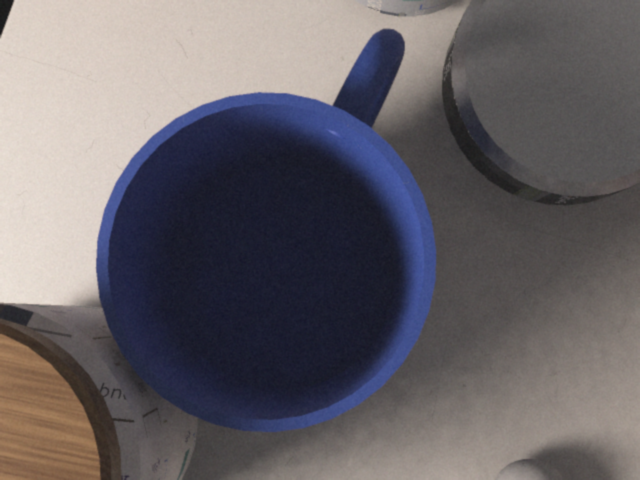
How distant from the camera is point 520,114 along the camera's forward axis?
0.33 meters

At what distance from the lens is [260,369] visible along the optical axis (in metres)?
0.35

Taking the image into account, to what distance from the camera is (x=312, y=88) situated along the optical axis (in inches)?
14.44

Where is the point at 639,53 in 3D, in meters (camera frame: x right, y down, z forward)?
(0.105, -0.061, 0.332)

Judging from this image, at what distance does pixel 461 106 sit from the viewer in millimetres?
334

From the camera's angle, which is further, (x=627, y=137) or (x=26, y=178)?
(x=26, y=178)

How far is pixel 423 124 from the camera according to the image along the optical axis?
36.6cm

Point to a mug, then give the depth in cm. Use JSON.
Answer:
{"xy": [270, 254], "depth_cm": 35.8}

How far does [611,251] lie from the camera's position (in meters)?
0.36

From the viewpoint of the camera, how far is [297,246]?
0.36 m

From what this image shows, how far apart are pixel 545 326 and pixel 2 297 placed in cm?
19.4

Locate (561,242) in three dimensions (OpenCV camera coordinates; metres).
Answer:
(0.086, 0.001, 0.362)

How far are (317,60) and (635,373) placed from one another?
16.0 cm

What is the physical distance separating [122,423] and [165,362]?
4.2cm

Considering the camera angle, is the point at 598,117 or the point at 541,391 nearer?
the point at 598,117

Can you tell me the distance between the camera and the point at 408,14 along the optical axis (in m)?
0.36

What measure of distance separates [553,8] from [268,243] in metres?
0.12

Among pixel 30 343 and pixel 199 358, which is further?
pixel 199 358
